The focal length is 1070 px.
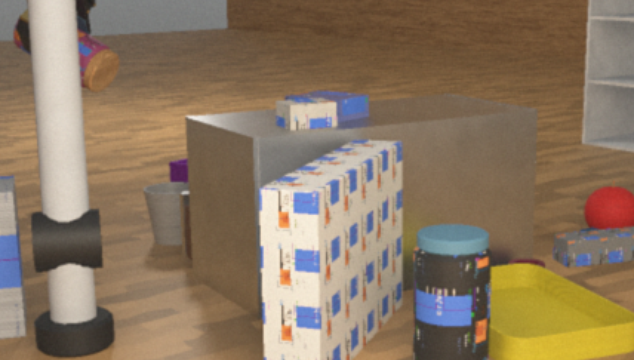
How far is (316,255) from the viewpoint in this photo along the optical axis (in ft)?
3.38

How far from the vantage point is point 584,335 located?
1.13m

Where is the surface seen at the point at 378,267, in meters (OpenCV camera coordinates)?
(0.071, 0.100, 1.224)

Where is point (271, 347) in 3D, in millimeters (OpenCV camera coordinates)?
(-45, 168, 1068)

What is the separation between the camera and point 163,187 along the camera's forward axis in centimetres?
168.1

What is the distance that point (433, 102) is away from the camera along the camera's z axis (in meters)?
1.52

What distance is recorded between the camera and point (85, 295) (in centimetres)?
118.4

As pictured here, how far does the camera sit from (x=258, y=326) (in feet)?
4.14

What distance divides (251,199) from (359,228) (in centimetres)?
17.7

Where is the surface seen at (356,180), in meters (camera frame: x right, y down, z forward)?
(0.041, 0.000, 1.128)

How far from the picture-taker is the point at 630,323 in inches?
45.24

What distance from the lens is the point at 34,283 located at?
4.759ft

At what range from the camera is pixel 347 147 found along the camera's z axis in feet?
4.12
